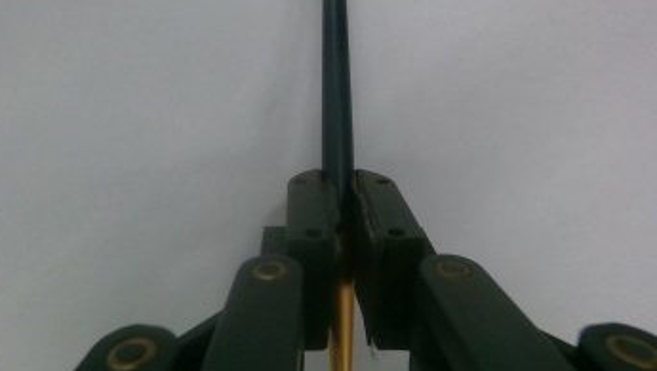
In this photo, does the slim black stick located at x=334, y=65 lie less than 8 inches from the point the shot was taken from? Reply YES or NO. YES.
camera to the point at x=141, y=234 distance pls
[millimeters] The point at x=141, y=234 sits about 116 millimeters away.
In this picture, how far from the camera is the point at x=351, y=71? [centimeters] About 12.9 centimeters from the camera.
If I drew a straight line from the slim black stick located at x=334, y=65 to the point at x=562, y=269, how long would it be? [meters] Approximately 0.105 meters.
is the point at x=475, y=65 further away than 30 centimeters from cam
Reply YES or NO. NO.
